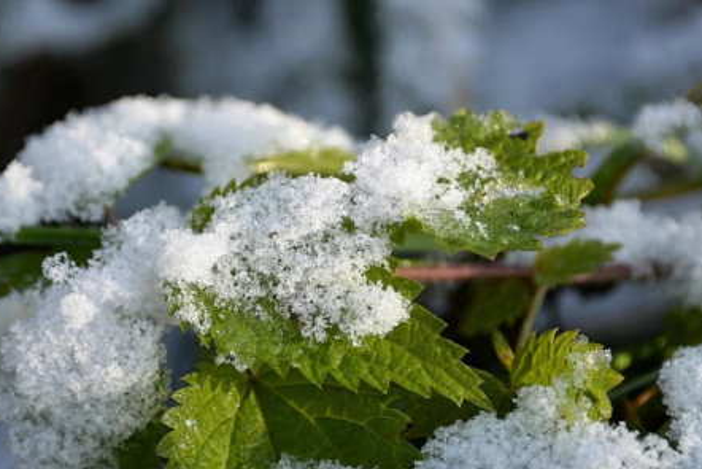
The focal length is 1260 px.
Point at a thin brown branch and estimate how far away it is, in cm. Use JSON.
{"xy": [504, 272], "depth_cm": 24.4}
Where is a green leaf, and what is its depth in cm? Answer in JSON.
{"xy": [350, 358], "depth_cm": 19.6}
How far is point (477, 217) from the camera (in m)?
0.21
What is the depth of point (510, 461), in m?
0.19
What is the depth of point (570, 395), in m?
0.19
